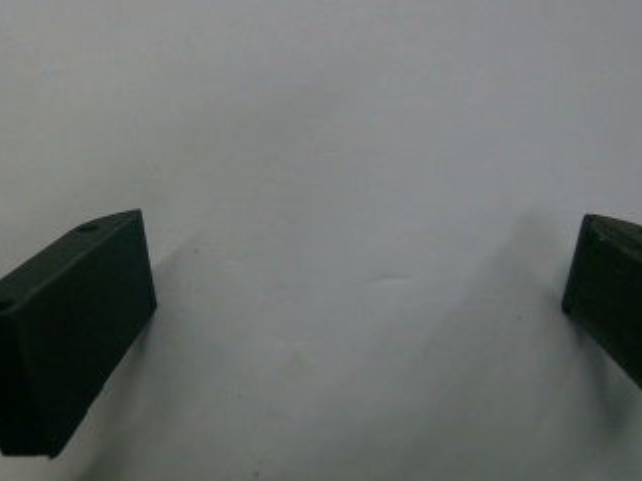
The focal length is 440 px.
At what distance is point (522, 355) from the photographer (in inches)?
3.68

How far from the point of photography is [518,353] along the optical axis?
0.307 ft

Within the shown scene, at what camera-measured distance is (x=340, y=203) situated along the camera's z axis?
109 millimetres

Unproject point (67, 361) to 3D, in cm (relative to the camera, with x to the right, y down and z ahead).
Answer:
(-3.8, 1.8, 6.5)

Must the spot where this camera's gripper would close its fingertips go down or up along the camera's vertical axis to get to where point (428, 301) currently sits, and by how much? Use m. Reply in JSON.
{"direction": "down", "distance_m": 0.018}

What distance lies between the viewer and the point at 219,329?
9.6cm

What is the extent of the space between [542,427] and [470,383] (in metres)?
0.02

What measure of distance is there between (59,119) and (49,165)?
0.01 metres

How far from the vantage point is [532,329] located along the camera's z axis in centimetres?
9.6

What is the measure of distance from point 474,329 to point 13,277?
86 millimetres

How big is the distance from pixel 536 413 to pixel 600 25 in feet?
0.41

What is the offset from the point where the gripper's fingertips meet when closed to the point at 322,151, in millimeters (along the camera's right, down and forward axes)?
(-7, -19, 8)

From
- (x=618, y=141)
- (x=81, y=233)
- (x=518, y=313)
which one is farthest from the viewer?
(x=618, y=141)

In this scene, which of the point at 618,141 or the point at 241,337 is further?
the point at 618,141

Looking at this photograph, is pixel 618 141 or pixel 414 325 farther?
pixel 618 141

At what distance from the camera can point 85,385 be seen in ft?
0.23

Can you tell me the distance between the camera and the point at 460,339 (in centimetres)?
9.5

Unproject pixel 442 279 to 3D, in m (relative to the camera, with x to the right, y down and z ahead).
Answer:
(0.028, 0.009, 0.101)

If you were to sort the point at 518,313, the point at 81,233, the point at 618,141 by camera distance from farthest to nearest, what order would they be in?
the point at 618,141, the point at 518,313, the point at 81,233

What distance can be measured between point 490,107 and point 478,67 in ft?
0.05

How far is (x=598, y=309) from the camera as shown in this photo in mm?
78

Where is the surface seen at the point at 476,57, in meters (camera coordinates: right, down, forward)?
(0.047, -0.056, 0.131)

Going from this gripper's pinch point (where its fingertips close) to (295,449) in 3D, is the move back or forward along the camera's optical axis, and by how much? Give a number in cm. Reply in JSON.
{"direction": "back", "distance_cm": 2.1}

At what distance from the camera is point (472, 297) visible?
0.325 feet

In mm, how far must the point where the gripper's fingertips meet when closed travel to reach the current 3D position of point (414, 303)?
25

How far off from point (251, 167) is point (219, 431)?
0.06m
